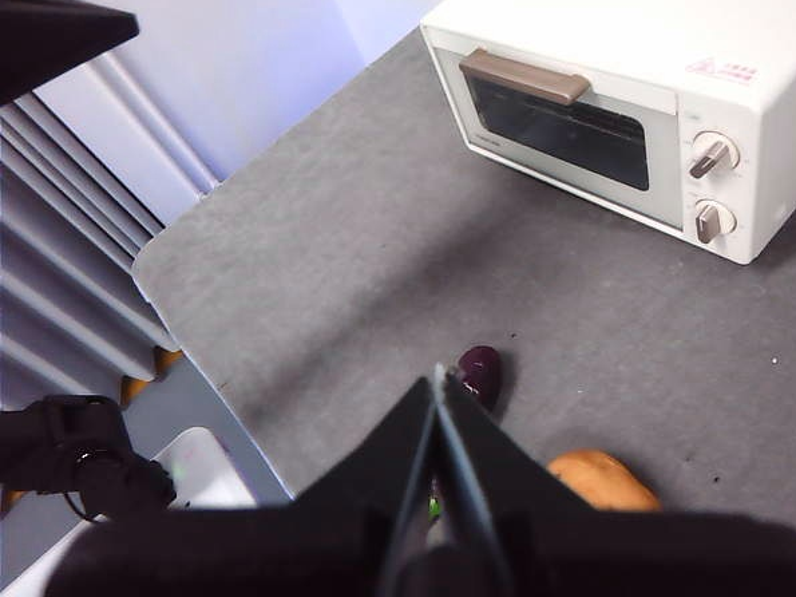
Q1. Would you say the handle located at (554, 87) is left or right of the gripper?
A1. right

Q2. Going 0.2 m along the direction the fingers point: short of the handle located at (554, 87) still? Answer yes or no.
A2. Yes.

